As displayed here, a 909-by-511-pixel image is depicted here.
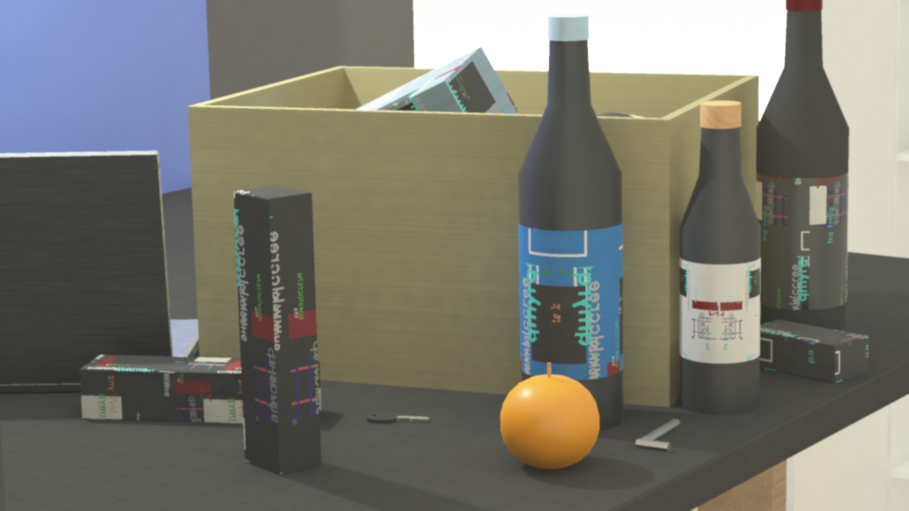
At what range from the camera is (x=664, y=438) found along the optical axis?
1.513 m

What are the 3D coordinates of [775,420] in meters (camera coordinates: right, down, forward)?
(0.238, 0.122, 1.554)

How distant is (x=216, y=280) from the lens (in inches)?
67.54

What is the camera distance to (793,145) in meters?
1.707

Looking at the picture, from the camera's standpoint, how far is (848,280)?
2.029 meters

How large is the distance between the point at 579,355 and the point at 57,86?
1.124 meters

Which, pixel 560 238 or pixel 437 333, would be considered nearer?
pixel 560 238

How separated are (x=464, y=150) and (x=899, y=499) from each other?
6.491 feet

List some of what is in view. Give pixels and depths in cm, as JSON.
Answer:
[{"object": "key", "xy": [392, 418], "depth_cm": 157.0}]

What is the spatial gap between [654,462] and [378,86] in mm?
613

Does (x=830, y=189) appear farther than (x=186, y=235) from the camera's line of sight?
No

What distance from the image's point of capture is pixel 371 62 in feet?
11.698

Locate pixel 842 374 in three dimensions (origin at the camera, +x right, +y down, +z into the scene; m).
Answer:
(0.306, 0.094, 1.658)

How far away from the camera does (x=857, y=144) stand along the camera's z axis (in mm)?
3179

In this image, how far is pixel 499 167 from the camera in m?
1.608

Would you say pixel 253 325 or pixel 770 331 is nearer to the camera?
pixel 253 325

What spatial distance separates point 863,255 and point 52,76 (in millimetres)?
961

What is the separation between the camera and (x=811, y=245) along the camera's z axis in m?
1.721
